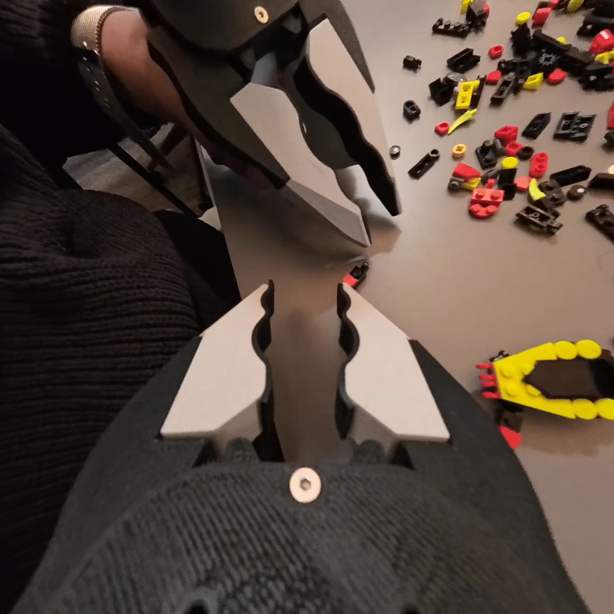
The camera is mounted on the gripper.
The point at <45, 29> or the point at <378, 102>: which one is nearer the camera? point at <45, 29>
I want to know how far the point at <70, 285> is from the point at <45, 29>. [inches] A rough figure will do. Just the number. 6
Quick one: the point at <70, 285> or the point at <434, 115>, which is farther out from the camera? point at <434, 115>
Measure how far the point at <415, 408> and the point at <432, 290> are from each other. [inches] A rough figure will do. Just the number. 4
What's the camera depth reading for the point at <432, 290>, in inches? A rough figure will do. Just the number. 6
